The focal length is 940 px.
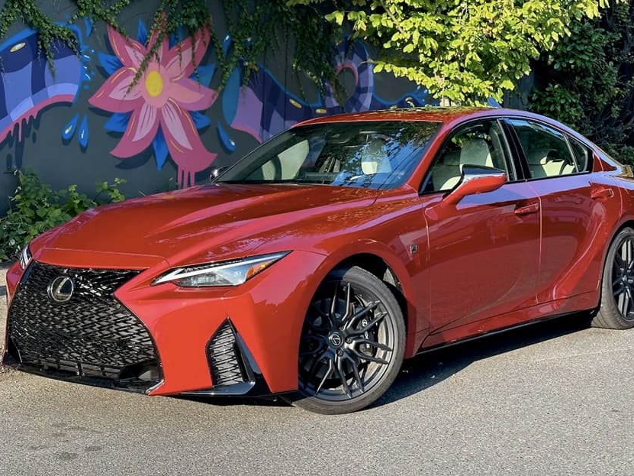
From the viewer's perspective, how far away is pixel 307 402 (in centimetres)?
460

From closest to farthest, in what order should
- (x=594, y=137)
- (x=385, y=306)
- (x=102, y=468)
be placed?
(x=102, y=468), (x=385, y=306), (x=594, y=137)

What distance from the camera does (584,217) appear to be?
247 inches

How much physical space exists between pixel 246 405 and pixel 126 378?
2.61 ft

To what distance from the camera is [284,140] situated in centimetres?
633

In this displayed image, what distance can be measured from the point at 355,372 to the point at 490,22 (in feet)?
20.2

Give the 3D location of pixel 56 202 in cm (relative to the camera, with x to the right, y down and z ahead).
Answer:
(-267, -37, 965)

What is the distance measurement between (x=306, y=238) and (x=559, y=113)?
12.3 metres

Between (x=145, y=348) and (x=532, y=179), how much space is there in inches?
114

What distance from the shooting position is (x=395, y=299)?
482 centimetres

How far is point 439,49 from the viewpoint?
34.0ft

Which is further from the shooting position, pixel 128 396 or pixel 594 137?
pixel 594 137

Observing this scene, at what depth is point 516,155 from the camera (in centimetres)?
606

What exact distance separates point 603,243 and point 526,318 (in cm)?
101

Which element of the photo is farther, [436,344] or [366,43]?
[366,43]

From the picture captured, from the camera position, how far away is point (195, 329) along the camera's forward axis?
421 cm

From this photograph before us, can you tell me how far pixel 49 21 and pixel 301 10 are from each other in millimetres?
3611

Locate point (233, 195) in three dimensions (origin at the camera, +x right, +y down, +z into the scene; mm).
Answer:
(-466, -235, 5294)

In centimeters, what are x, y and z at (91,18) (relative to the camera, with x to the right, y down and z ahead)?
(-236, -229, 986)

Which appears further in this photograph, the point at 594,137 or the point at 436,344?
the point at 594,137

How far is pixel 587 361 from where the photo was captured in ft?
19.5

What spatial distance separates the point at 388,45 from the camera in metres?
10.5

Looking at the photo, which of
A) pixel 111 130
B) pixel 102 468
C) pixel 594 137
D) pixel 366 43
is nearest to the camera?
pixel 102 468
